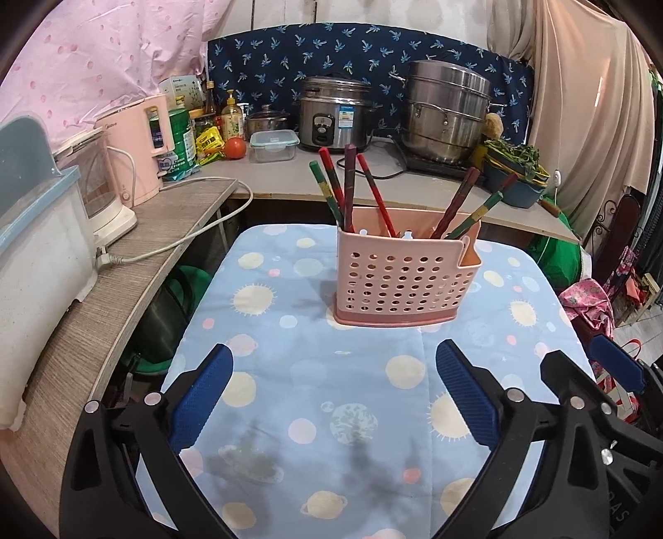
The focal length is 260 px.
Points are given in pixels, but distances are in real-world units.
Prompt: Distance, the spot at pixel (x=398, y=95) to the spot at pixel (x=197, y=113)?
Response: Close to 81.3 cm.

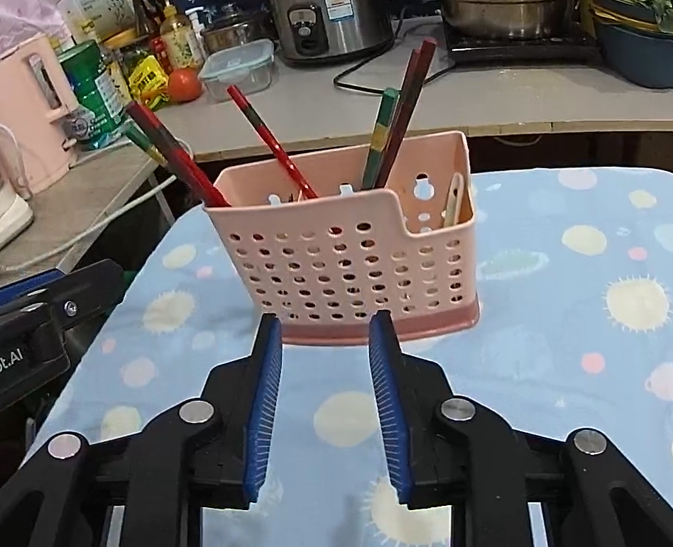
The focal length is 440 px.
Prompt: Distance, the spot at pixel (x=317, y=323) to the spot at pixel (x=202, y=146)?
Response: Close to 42.4 cm.

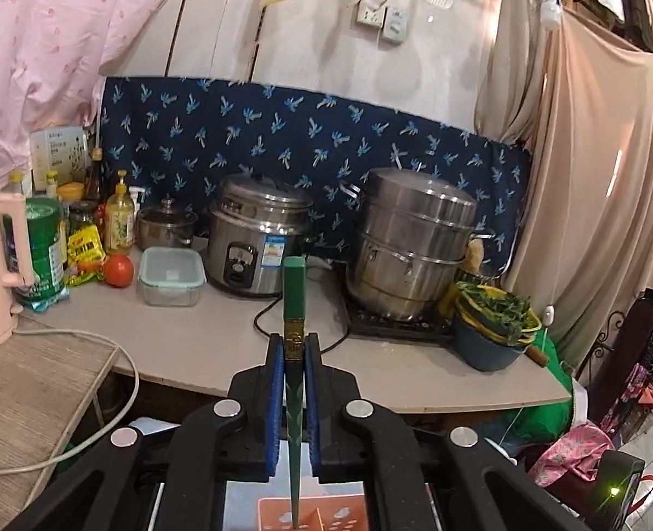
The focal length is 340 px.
Prompt: Distance, the spot at pixel (x=236, y=5) to the spot at pixel (x=342, y=162)?
Response: Close to 64.1 cm.

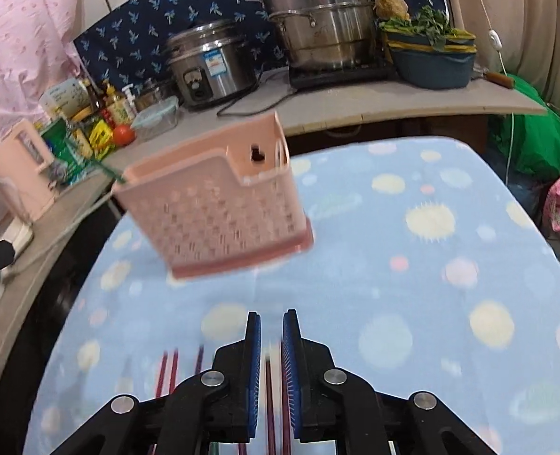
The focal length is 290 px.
Prompt: Distance, the spot at pixel (x=45, y=251) to the spot at pixel (x=258, y=183)?
Response: Close to 42.9 cm.

